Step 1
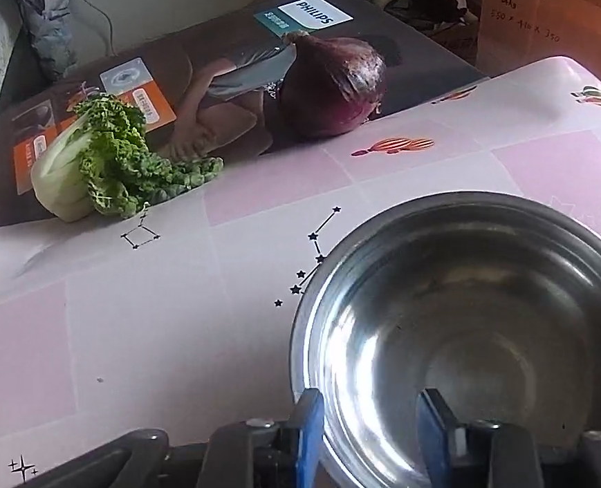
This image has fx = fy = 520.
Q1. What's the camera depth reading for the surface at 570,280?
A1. 226 mm

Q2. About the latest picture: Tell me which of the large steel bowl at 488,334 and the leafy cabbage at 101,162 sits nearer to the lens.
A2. the large steel bowl

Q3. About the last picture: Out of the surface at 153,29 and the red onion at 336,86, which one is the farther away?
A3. the surface at 153,29

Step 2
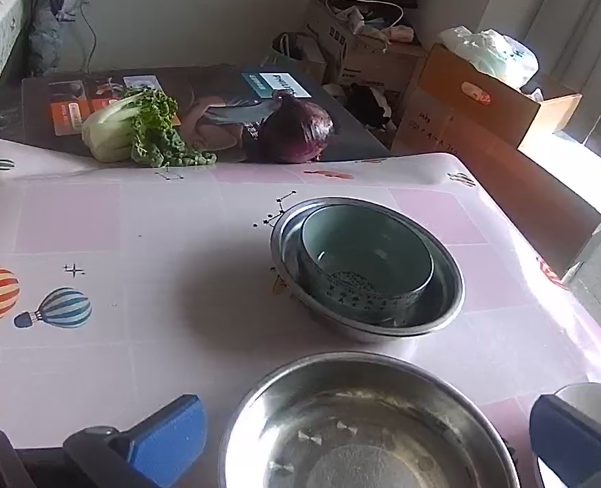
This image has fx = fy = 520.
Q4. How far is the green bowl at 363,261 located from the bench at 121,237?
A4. 217 mm

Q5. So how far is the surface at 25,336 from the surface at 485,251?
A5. 471 mm

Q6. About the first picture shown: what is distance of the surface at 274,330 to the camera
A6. 276 mm

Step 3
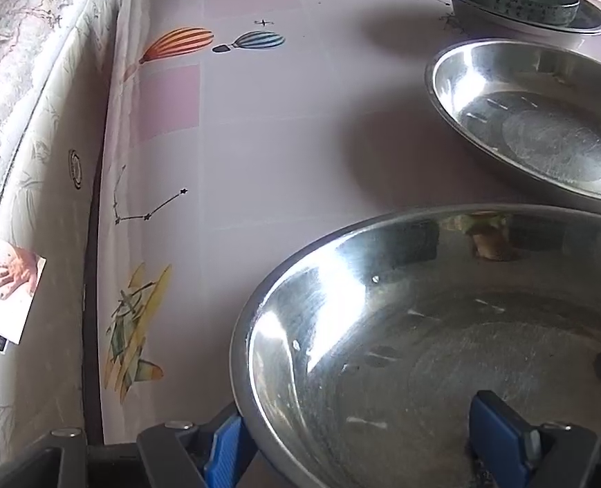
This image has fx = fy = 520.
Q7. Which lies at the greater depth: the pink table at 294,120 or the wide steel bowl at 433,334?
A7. the pink table

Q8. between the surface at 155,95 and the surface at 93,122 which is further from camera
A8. the surface at 93,122

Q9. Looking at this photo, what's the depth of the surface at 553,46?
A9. 353 mm

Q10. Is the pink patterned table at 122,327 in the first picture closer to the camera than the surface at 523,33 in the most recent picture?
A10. yes

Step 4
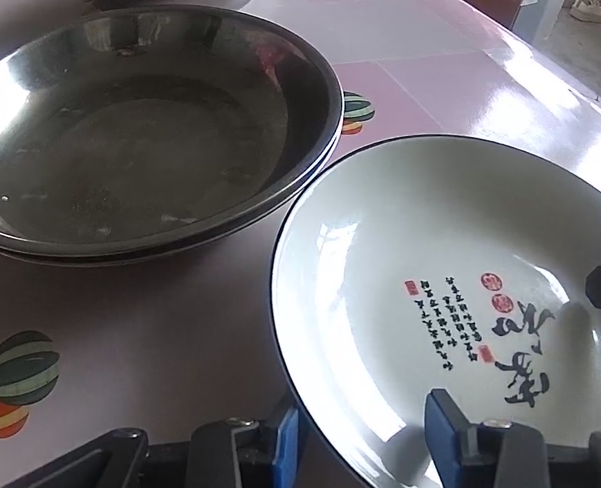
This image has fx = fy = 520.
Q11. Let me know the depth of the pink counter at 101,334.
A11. 178 mm

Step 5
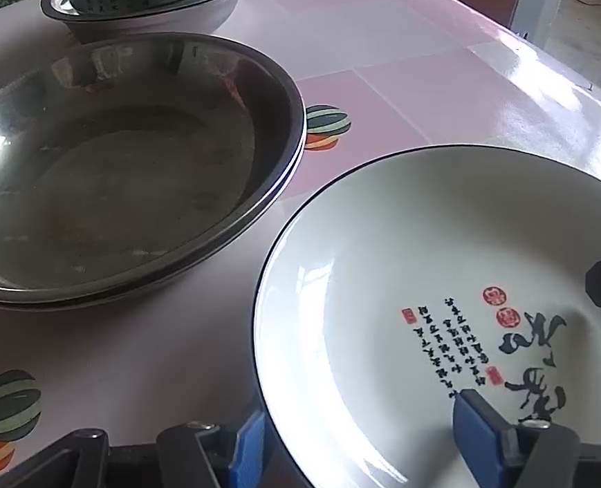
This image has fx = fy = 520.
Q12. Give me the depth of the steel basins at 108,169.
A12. 252 mm

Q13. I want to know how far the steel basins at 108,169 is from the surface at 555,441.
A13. 236 mm

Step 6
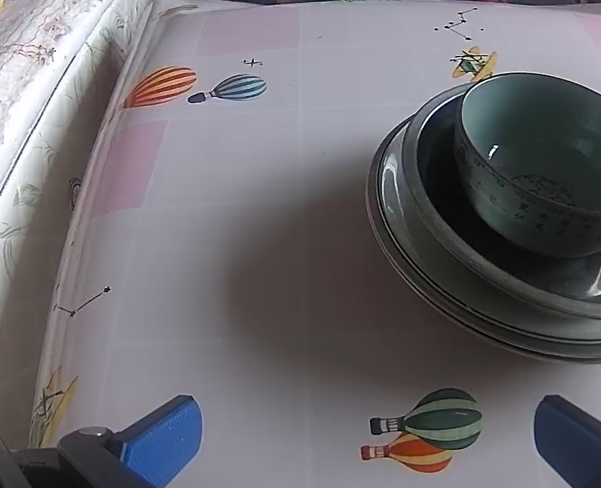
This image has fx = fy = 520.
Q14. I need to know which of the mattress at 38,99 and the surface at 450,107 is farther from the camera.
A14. the mattress at 38,99

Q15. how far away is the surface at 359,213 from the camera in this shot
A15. 300 mm

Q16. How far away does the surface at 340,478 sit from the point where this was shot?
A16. 202 mm

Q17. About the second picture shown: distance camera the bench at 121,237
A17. 440 mm

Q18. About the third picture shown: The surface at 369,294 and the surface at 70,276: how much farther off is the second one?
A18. 264 mm

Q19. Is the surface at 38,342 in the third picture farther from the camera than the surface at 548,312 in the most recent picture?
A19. yes

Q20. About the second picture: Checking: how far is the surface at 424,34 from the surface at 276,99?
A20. 1019 mm

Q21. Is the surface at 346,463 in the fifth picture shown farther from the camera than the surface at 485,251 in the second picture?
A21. no

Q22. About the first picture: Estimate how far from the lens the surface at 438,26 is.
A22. 1248 mm

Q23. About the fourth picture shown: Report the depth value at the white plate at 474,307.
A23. 187 mm

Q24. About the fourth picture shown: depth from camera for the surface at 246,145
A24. 248 mm

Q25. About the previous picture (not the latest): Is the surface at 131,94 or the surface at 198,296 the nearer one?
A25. the surface at 198,296

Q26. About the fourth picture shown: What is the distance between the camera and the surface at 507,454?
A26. 81 mm

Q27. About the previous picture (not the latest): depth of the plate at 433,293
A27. 188 mm

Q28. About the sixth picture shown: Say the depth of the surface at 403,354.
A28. 238 mm

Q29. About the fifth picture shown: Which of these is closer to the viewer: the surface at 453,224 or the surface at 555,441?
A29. the surface at 555,441

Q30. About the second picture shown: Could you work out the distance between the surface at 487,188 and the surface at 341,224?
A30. 786 mm

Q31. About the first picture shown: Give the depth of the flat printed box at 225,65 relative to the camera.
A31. 572 mm

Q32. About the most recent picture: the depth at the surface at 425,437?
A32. 209 mm

